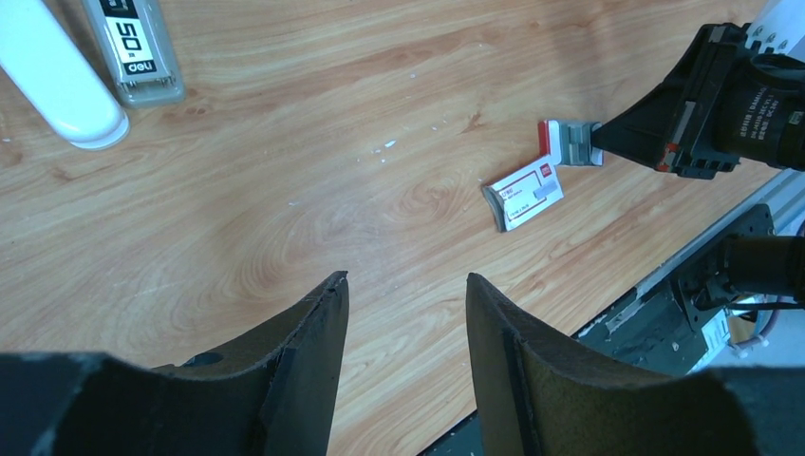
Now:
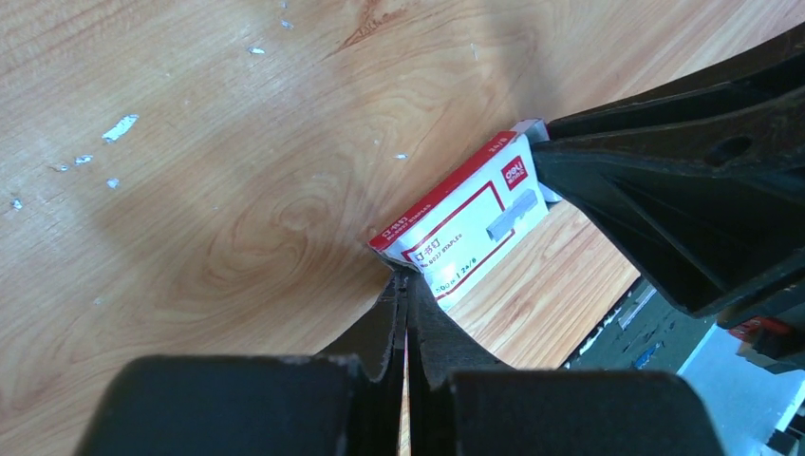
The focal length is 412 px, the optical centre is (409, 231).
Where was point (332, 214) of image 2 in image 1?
[450, 195]
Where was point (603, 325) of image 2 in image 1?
[594, 322]
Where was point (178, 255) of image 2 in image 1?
[395, 193]
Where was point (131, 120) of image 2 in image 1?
[394, 142]
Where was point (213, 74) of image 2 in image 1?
[420, 133]
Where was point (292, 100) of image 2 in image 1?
[442, 147]
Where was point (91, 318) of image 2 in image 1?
[364, 207]
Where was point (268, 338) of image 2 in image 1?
[416, 242]
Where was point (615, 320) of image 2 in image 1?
[603, 322]
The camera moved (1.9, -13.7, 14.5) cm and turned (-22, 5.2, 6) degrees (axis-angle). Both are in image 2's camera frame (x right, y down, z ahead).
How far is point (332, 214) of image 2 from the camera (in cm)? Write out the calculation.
Same point in image 1: (450, 195)
Lens distortion: small
Without the rotation = (450, 195) rotated by (22, -5.2, -6) degrees = (401, 19)
Shift in y = 19 - 214 = -195 px
Pixels from centre = 19 - 231 = -212 px
Depth = (focal length × move down - pixels from centre × move ahead) / shift = (412 × (-13.7) - (-212) × 14.5) / (-195) = (-5644.4 - (-3074)) / (-195) = -2570.4 / (-195) = 13.2 cm
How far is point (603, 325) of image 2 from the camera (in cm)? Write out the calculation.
Same point in image 1: (594, 322)
Lens distortion: small
Without the rotation = (594, 322) rotated by (22, -5.2, -6) degrees = (550, 144)
Shift in y = 144 - 325 = -181 px
Pixels from centre = 144 - 231 = -87 px
Depth = (focal length × move down - pixels from centre × move ahead) / shift = (412 × (-13.7) - (-87) × 14.5) / (-181) = (-5644.4 - (-1261.5)) / (-181) = -4382.9 / (-181) = 24.2 cm
